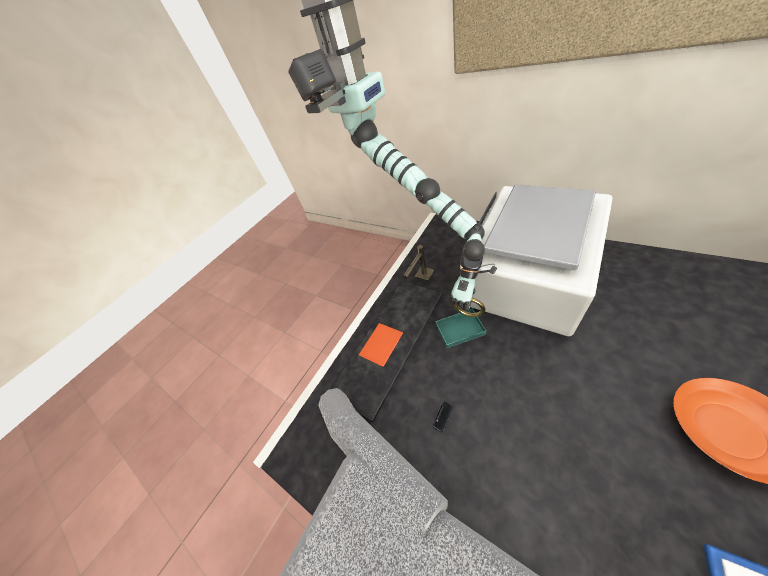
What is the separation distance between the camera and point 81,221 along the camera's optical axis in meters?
3.013

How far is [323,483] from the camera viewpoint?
0.961 metres

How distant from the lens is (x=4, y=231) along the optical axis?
261.2 cm

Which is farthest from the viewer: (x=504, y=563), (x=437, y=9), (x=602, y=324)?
(x=437, y=9)

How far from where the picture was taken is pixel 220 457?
187.9cm

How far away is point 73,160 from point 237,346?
2683 millimetres

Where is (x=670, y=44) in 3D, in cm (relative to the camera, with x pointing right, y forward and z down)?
(120.1, 114.9, -102.1)

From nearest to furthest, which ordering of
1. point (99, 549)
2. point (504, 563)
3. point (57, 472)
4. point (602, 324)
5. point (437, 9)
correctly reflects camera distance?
point (504, 563) → point (602, 324) → point (437, 9) → point (99, 549) → point (57, 472)

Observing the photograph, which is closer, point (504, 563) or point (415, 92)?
point (504, 563)

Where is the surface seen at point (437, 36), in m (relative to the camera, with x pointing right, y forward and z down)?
(0.301, 1.539, -1.413)

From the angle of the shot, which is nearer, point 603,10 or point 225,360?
point 603,10

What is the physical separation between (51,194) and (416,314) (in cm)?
398.6

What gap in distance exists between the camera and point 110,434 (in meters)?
2.191

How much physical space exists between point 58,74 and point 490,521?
4764mm

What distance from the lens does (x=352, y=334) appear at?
1342 millimetres

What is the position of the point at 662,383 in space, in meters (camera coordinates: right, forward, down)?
(0.944, 0.929, 0.324)

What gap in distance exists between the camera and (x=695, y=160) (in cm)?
137.9

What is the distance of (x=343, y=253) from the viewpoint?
301.7 cm

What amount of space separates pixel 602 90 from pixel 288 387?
2.634 meters

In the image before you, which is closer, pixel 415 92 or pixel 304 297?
pixel 415 92

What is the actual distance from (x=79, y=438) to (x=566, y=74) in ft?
13.773

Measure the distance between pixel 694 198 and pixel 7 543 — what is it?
4744 mm

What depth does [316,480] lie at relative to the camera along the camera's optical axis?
972 mm
